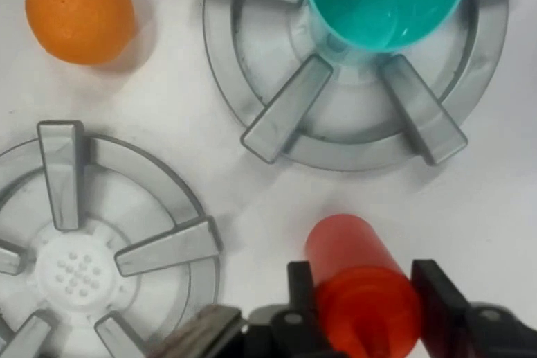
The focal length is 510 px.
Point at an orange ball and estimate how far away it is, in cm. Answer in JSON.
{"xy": [80, 25], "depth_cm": 20.0}
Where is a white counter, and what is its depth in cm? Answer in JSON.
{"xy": [526, 251], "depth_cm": 24.6}
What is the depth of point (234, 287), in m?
0.253
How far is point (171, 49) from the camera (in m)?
0.231
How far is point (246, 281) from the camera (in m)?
0.252
